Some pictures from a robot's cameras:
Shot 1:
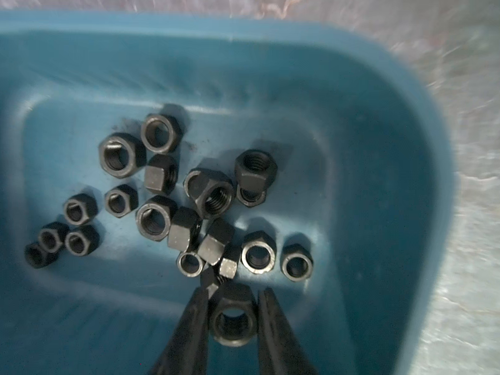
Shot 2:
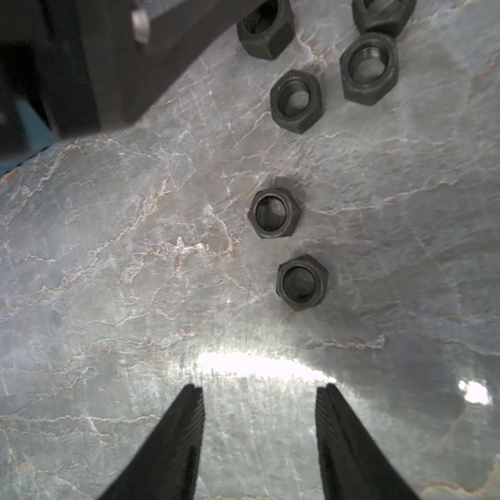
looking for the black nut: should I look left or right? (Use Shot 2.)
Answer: right
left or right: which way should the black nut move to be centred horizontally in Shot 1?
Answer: right
